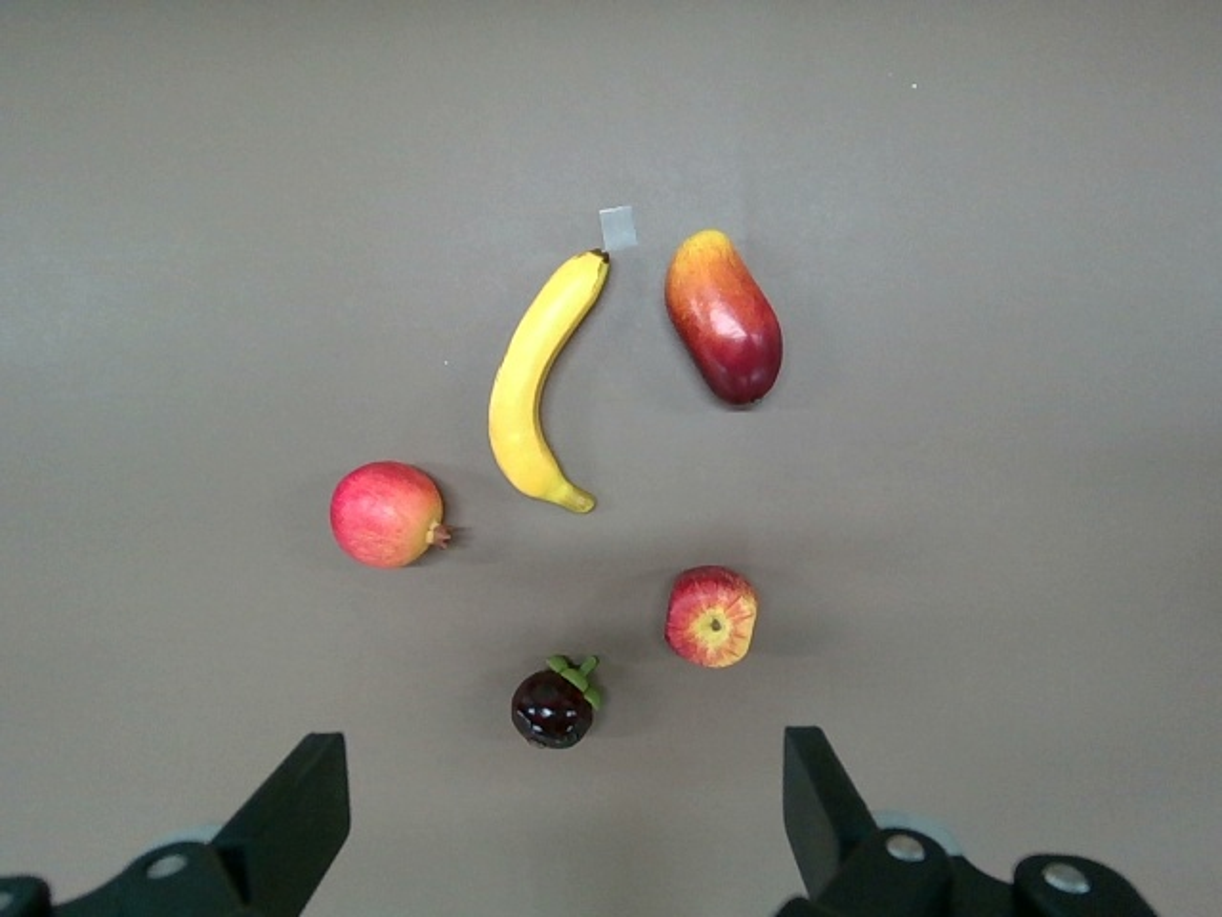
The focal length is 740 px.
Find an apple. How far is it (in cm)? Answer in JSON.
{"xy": [711, 616], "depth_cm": 50.6}
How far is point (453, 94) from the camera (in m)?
0.534
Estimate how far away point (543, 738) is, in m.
0.539
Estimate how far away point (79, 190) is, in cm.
56.2
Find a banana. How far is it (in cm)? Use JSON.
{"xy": [566, 297], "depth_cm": 51.6}
